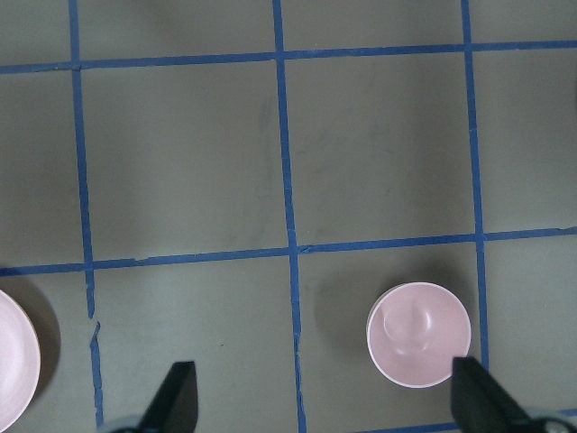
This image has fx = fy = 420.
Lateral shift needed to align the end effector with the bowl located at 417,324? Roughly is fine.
My estimate is 14 cm to the right.

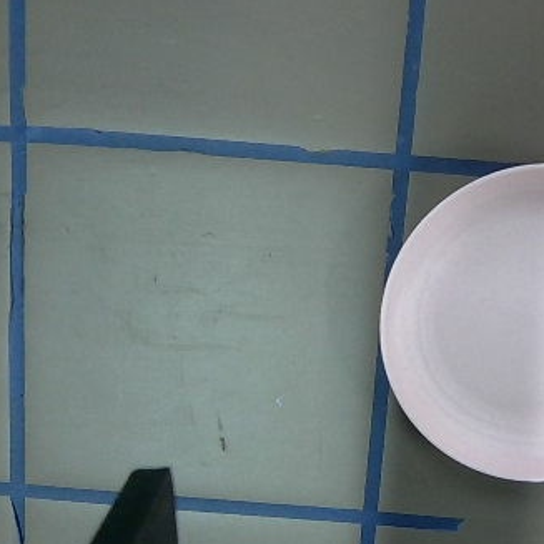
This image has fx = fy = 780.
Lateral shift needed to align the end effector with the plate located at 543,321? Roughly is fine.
My estimate is 10 cm to the right.

